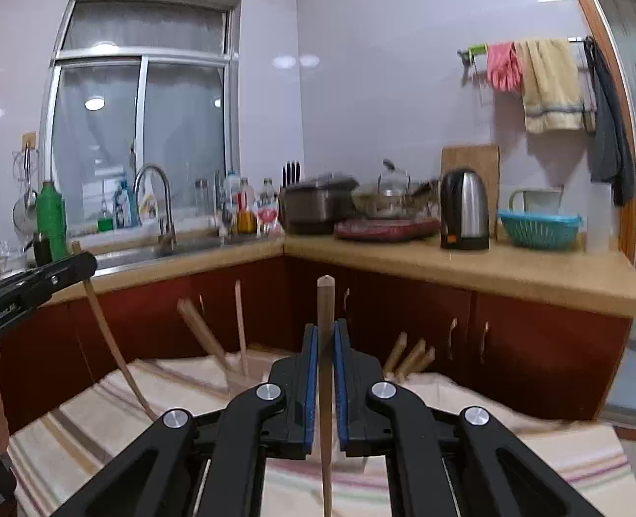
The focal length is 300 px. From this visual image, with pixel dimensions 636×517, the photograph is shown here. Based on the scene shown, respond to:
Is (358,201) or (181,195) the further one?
(181,195)

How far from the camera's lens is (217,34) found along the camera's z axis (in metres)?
1.505

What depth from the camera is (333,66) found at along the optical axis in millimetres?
1493

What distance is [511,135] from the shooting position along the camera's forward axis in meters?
0.891

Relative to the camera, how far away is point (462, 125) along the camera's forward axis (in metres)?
1.037

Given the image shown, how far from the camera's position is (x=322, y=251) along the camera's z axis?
3.116ft

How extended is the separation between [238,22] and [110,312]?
5.808ft

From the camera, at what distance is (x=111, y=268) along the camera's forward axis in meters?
0.800

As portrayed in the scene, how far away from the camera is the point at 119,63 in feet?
3.641

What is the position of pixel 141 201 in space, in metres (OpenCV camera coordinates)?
(-0.871, -0.279, 1.285)

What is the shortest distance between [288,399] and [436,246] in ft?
2.863

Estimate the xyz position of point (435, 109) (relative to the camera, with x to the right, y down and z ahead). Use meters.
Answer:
(0.504, -0.647, 1.115)

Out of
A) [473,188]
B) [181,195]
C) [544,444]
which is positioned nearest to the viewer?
[544,444]

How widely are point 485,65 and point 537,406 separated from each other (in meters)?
1.159

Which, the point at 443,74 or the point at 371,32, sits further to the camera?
the point at 371,32

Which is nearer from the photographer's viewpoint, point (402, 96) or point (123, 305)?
point (123, 305)

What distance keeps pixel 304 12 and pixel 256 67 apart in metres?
0.614

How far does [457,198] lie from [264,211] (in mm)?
882

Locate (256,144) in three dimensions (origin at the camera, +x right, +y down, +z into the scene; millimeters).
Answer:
(-351, -650, 1614)

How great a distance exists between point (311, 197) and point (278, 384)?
44.30 inches

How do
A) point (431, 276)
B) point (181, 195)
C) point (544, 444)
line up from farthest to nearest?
1. point (181, 195)
2. point (431, 276)
3. point (544, 444)

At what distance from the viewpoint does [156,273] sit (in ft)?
2.670

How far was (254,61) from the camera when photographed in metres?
1.508
